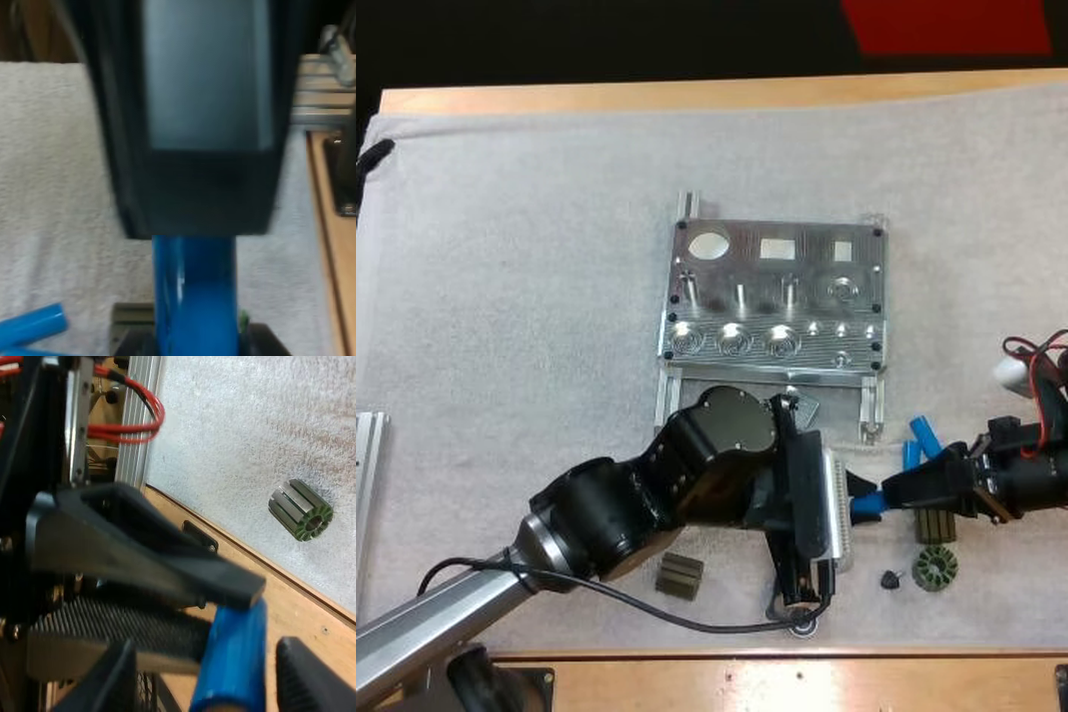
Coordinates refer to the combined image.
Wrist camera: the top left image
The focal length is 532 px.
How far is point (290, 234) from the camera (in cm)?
39.9
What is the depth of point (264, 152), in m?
0.078
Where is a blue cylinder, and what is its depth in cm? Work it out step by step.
Position in the image: (195, 315)
Edge pixels: (154, 321), (237, 318)
Size in the image = √((237 − 154)² + (321 − 318)²) = 83 px
Physical size ≈ 1.5 cm
Distance = focal length × physical size ÷ size in the image = 532 × 1.5 ÷ 83 = 9.6 cm
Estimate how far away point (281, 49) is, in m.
0.074
